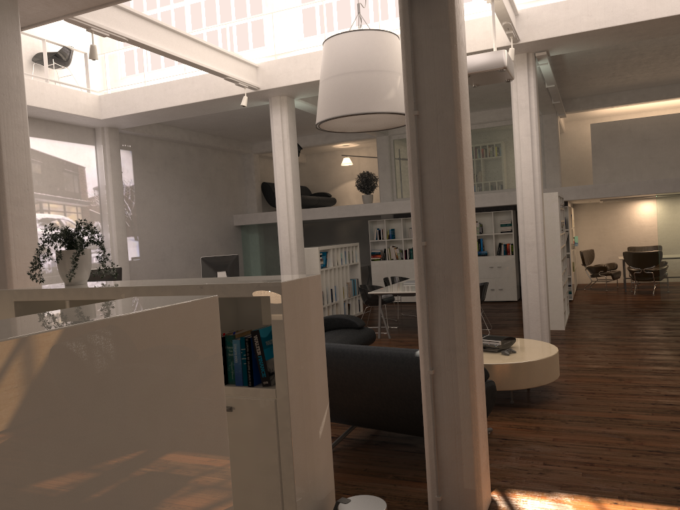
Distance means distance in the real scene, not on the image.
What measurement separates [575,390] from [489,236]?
30.9 ft

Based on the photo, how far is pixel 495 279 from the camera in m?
16.2

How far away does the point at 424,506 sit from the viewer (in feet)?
15.1

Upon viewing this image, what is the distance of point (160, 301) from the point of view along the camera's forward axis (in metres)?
2.77

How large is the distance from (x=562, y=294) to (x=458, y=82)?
8.36 metres

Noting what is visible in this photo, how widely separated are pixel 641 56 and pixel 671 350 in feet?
20.1

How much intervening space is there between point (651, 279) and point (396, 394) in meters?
13.1

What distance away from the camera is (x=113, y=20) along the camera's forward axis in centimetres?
787

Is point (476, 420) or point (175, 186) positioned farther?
point (175, 186)

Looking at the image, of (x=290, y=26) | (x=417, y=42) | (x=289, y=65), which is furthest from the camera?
(x=290, y=26)

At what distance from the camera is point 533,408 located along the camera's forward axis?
269 inches

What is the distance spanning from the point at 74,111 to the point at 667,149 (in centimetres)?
1430

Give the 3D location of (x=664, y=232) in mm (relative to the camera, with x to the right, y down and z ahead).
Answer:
(7957, -546, 14444)

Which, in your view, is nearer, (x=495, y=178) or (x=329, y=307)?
(x=329, y=307)

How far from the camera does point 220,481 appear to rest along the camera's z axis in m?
2.84

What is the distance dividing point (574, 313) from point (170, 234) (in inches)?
415

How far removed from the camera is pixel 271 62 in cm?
1107

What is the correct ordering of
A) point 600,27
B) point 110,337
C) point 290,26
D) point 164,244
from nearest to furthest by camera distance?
point 110,337 < point 600,27 < point 290,26 < point 164,244

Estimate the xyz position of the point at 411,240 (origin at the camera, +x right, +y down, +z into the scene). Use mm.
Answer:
(2113, -442, 17429)

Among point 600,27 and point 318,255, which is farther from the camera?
point 318,255

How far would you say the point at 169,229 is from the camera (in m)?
16.1

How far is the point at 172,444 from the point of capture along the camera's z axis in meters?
2.54

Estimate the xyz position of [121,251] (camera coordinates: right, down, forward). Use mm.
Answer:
(-5191, -87, 14014)
